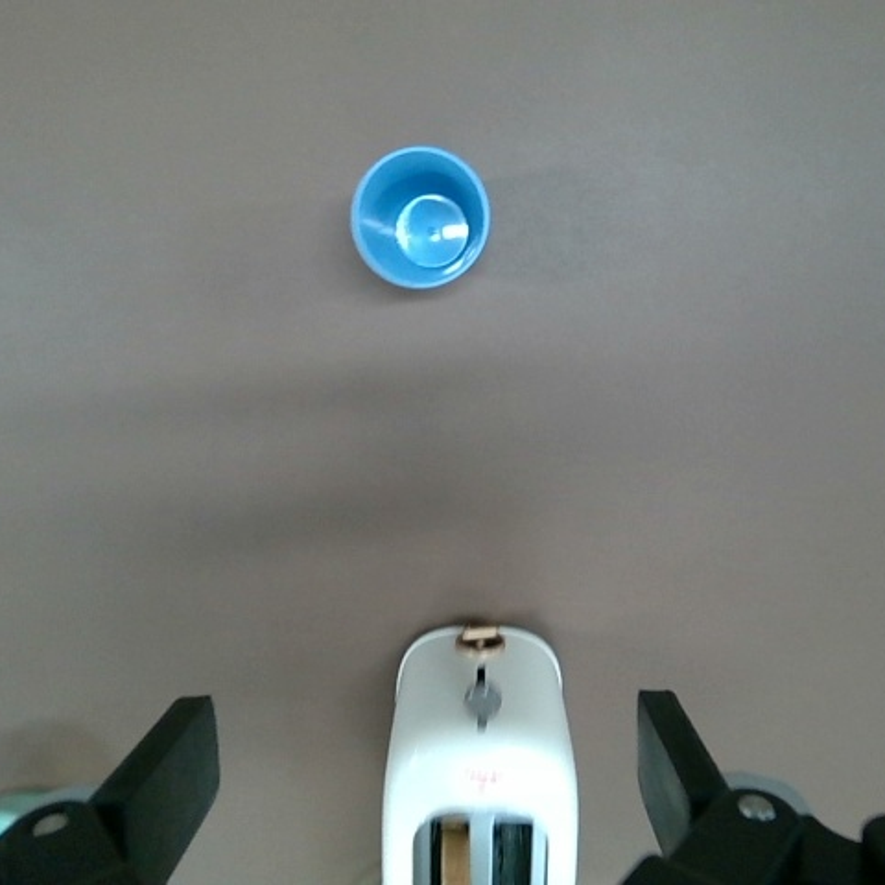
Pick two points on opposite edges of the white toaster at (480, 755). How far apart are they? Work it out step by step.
True span ≈ 12.5 cm
Endpoints: (388, 755), (572, 755)
Span in pixels = 572 - 388 = 184 px
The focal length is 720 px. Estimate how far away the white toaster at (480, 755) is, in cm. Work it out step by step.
Depth = focal length × true span / span in pixels = 720 × 12.5 / 184 = 48.9 cm
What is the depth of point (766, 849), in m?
0.10
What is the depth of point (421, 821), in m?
0.46
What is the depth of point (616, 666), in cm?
60.6
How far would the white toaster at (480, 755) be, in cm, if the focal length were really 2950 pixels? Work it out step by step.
Depth = focal length × true span / span in pixels = 2950 × 12.5 / 184 = 200.4 cm
